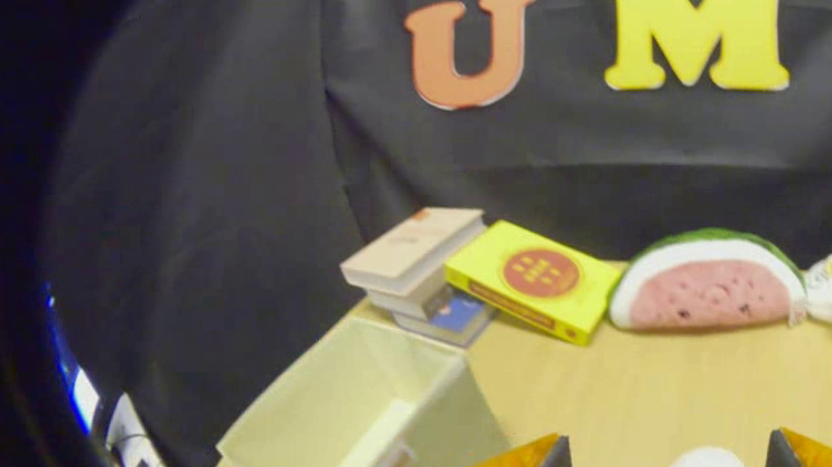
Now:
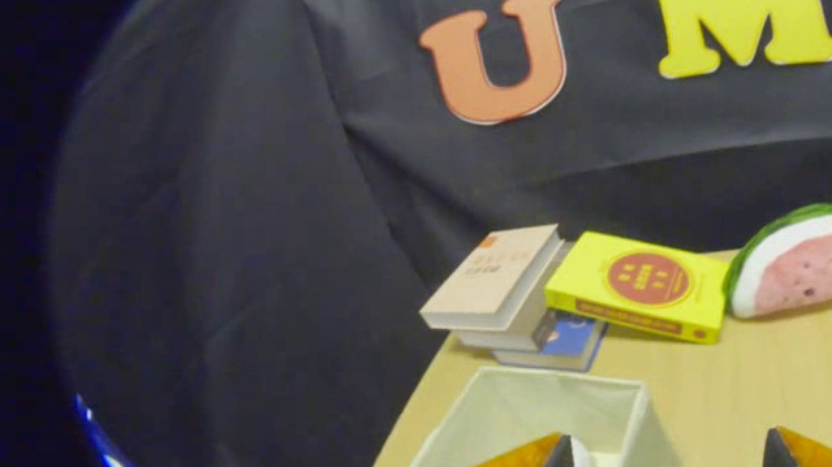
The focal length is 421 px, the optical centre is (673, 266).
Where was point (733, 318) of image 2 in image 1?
[611, 325]
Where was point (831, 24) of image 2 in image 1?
[783, 52]
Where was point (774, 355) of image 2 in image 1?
[631, 367]
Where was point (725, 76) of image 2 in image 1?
[669, 92]
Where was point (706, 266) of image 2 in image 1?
[600, 272]
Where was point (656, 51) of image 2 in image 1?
[606, 60]
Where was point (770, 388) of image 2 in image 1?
[619, 398]
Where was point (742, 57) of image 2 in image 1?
[687, 76]
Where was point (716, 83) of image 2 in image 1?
[659, 99]
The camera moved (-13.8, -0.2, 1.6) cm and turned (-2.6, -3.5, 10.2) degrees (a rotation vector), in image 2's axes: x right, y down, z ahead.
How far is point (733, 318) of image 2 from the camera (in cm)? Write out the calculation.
Same point in image 1: (611, 325)
Lens distortion: too large to triangulate
Depth by eye ≈ 65.7 cm
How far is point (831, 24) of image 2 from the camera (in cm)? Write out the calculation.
Same point in image 1: (783, 52)
Lens distortion: too large to triangulate
Depth by eye ≈ 64.6 cm
